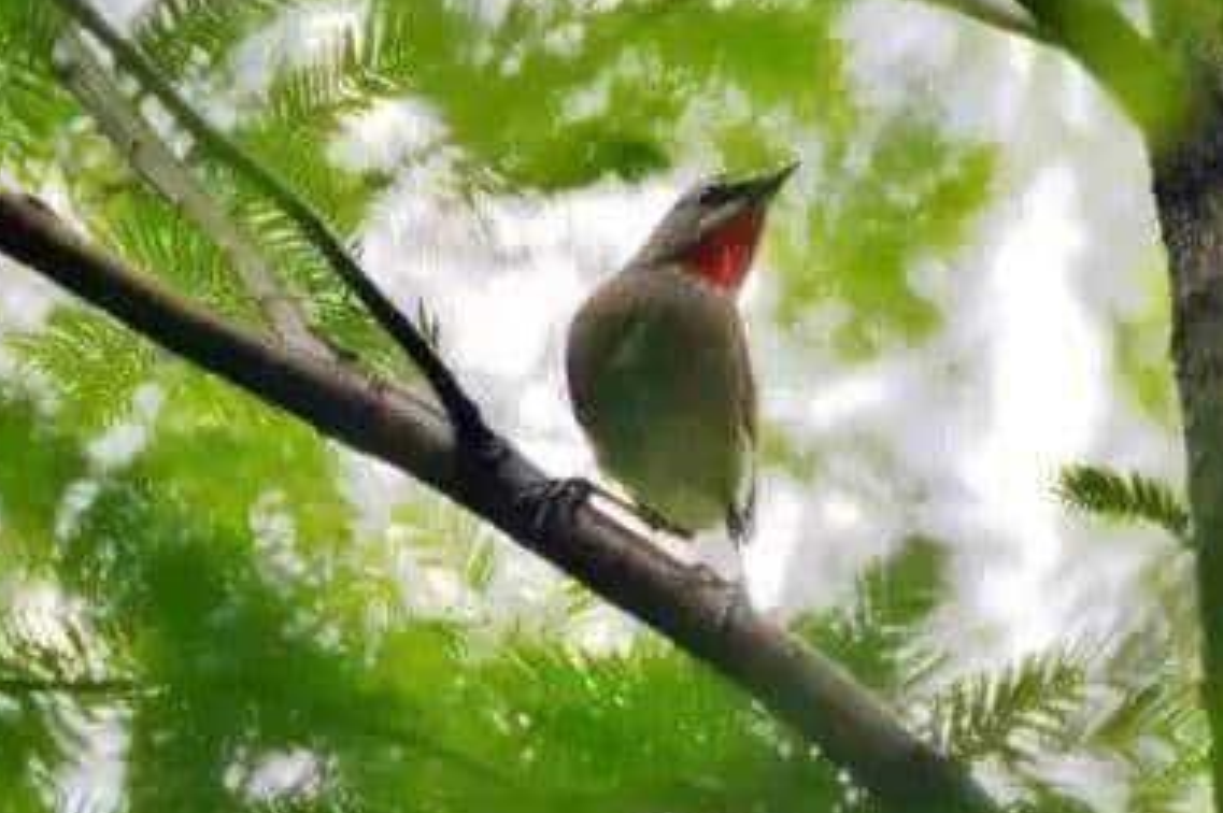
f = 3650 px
the diagonal branch at pixel [182, 188] distance from viewpoint - 114 cm
the point at [133, 214] distance from viewpoint - 117 cm
the fern-like leaf at pixel [1124, 498] z distance from camera - 118 cm
the point at [475, 150] depth value - 123 cm
spatial distance the fern-like leaf at pixel [1124, 498] to the diagonal branch at pixel [182, 188] - 32 cm
camera proximity the point at [282, 669] vs the point at [646, 353] - the point at [282, 669]
